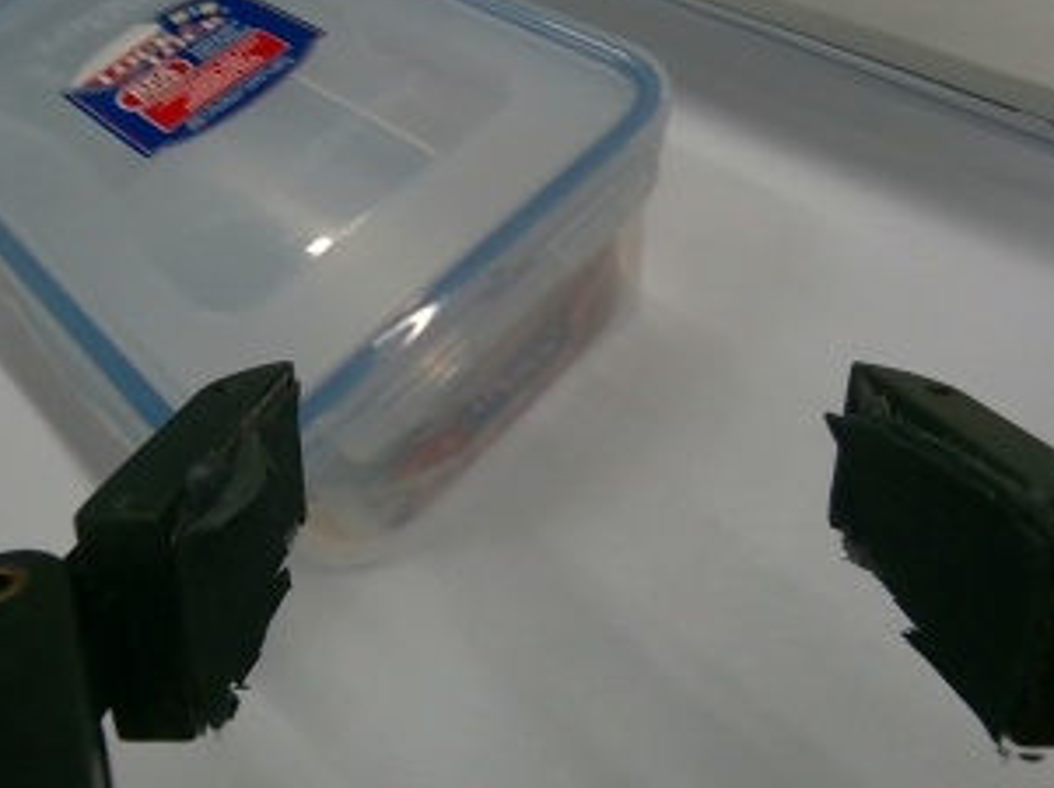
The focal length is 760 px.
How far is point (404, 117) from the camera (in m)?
0.165
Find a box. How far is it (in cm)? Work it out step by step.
Pixel: (250, 173)
Edges: (54, 365), (546, 11)
Apparent size = sqrt((546 - 54)**2 + (365 - 11)**2) = 606 px
Actual size ~ 13.1 cm
Distance from the camera = focal length * actual size / apparent size = 760 * 13.1 / 606 = 16.4 cm
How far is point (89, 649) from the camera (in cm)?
6.3
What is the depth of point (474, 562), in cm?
17.6
